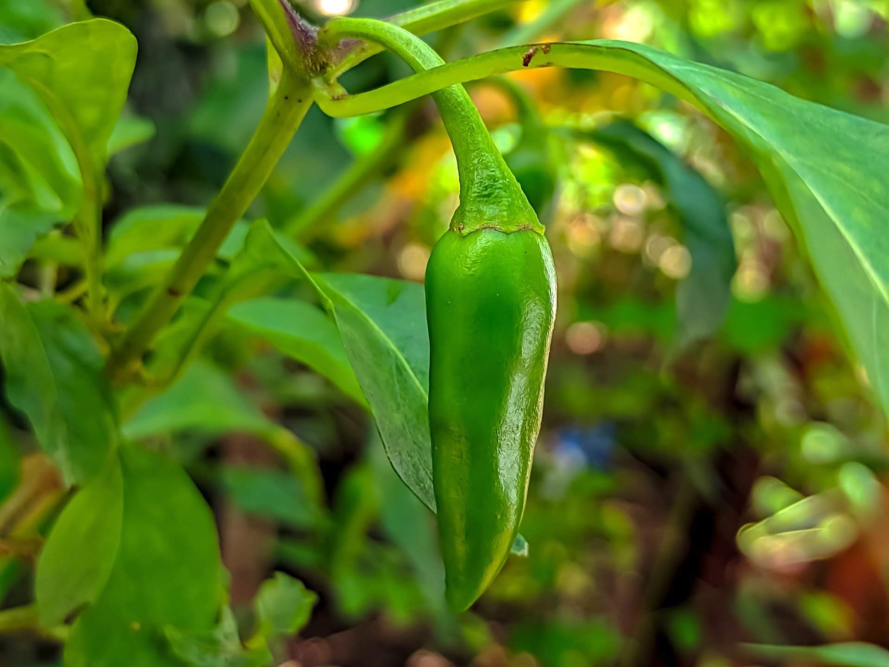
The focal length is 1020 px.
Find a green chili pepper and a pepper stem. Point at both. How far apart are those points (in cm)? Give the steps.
Green chili pepper: at (480, 339), depth ≈ 10.4 cm
Pepper stem: at (462, 130), depth ≈ 10.7 cm
Gap across the image ≈ 2.2 cm
Depth gap = 10.7 - 10.4 = 0.3 cm
Straight-line distance = √(gap across the image² + depth gap²) = √(2.2² + 0.3²) = 2.2 cm
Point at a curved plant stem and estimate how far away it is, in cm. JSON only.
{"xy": [502, 66], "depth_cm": 10.6}
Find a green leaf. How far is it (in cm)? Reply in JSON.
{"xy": [376, 351], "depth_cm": 12.7}
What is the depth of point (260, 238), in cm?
13.4
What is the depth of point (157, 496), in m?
0.155
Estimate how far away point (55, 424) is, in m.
0.137
